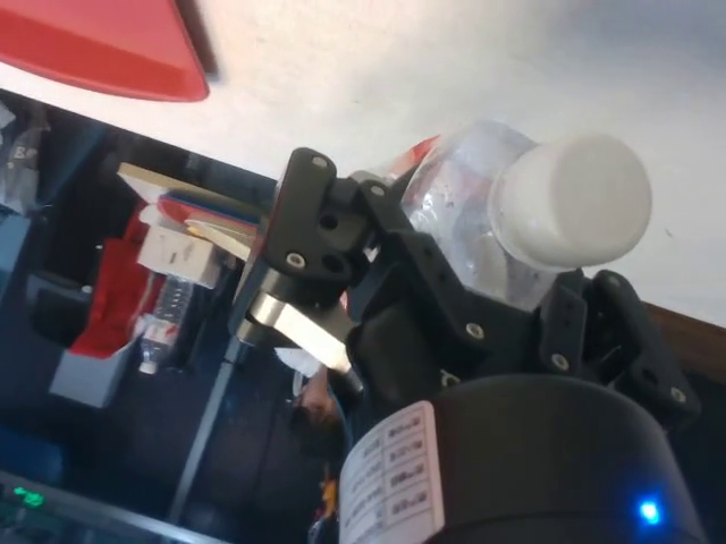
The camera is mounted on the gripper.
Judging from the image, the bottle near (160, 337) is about 0.7 ft long.
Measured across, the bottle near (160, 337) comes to 0.2 ft.
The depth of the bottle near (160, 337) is 5.2 ft.
